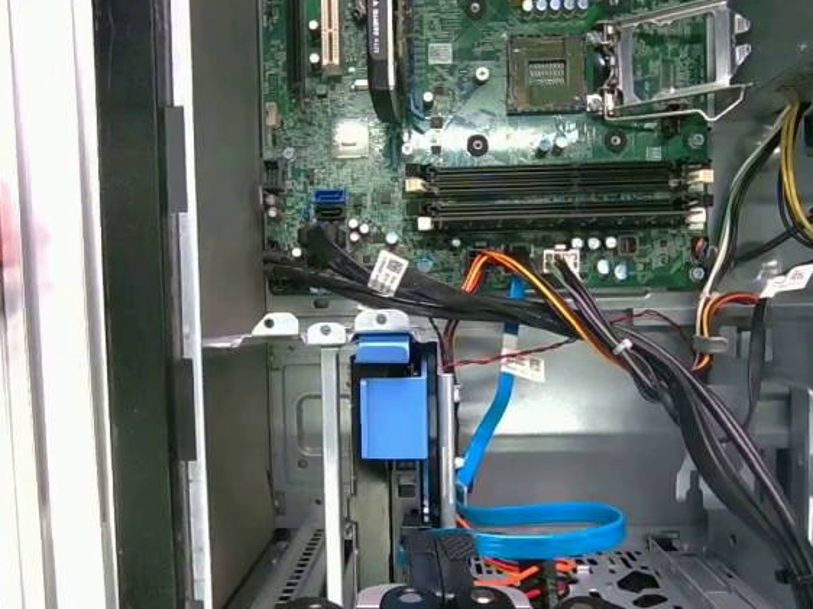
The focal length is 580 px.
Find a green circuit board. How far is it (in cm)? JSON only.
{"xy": [507, 71], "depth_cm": 31.6}
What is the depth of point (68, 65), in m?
0.347
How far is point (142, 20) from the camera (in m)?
0.167
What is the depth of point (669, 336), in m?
0.323
